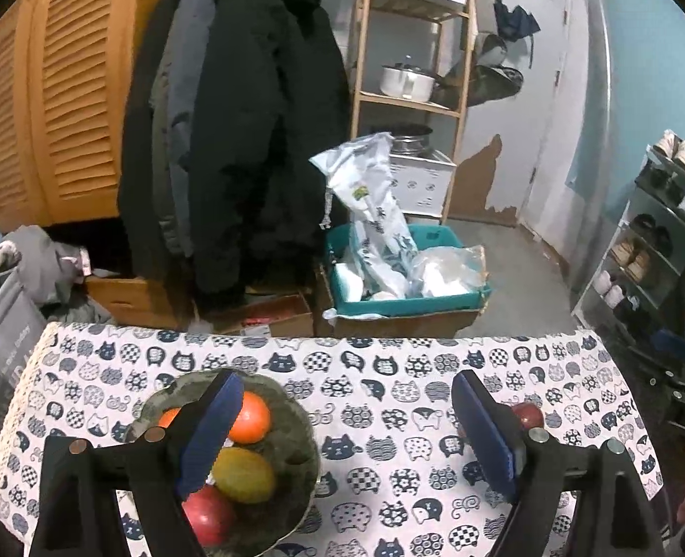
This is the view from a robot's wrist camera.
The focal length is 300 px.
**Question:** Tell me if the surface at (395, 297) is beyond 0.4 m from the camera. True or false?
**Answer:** true

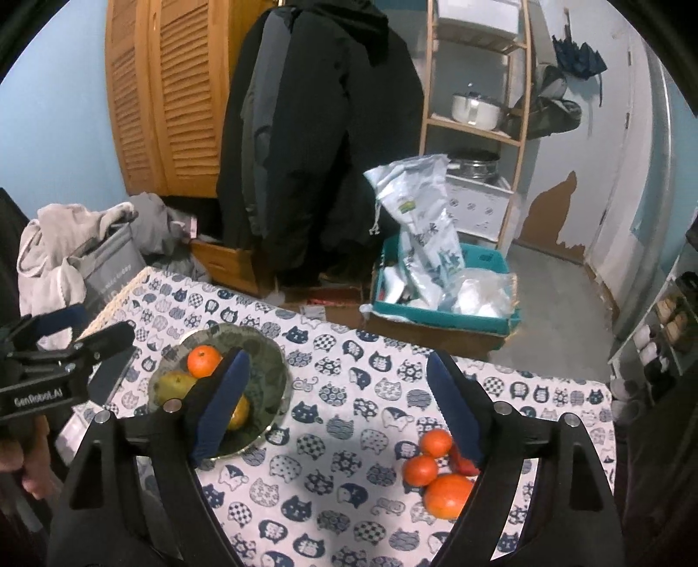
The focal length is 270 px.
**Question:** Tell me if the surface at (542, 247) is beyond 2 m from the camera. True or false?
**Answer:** false

